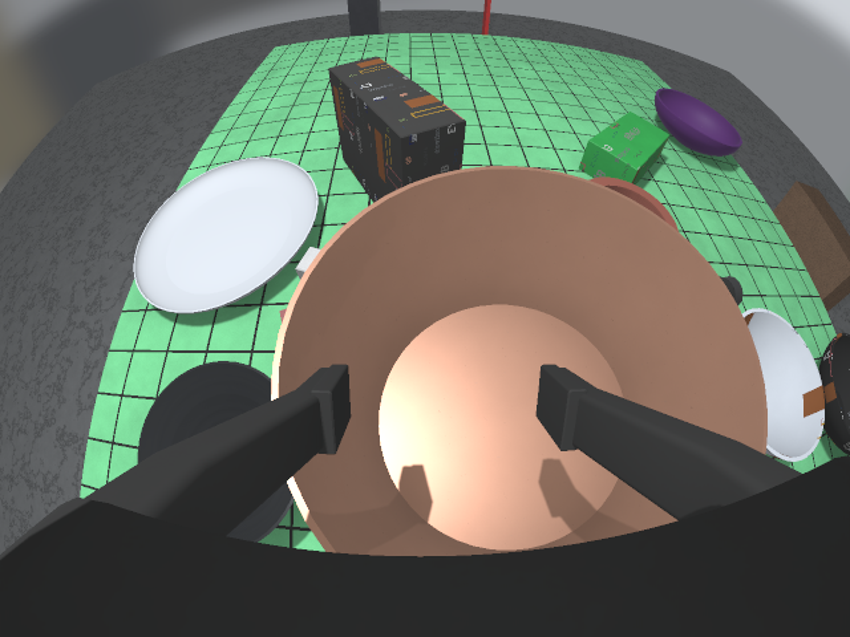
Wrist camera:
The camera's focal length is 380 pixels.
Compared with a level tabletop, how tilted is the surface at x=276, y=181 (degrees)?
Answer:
About 22°
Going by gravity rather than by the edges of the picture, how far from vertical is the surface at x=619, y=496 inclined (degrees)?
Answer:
About 19°
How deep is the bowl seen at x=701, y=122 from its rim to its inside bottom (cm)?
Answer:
About 4.3 cm
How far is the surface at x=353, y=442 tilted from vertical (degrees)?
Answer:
About 18°
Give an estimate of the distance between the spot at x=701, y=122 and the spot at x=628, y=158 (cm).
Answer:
About 31.4 cm
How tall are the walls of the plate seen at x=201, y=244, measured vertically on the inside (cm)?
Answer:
About 1.8 cm
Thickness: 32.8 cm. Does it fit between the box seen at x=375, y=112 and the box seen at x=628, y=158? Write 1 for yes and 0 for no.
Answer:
0
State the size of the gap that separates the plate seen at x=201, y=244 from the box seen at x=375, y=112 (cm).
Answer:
About 4.3 cm
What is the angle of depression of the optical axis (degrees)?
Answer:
About 60°
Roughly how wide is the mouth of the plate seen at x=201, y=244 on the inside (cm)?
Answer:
About 19.2 cm
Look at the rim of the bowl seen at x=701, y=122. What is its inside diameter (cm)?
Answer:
About 14.5 cm
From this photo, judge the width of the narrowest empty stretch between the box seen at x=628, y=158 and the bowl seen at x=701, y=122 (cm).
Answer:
About 5.3 cm
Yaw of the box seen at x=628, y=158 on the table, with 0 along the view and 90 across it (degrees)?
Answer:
About 44°
